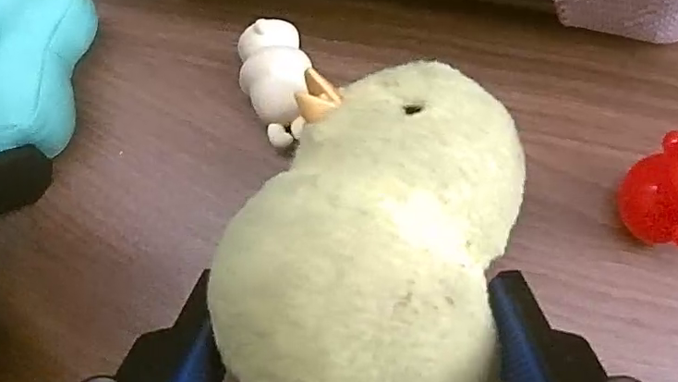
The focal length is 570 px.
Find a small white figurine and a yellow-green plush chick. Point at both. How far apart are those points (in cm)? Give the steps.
Small white figurine: at (272, 64), depth ~ 14.5 cm
Yellow-green plush chick: at (349, 310), depth ~ 8.2 cm
Offset across the image ~ 4.9 cm
Depth offset = 14.5 - 8.2 = 6.3 cm
Straight-line distance = sqrt(offset across the image**2 + depth offset**2) = sqrt(4.9**2 + 6.3**2) = 8.0 cm
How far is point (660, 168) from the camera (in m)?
0.12
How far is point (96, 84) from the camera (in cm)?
16.8
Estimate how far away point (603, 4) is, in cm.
14.2
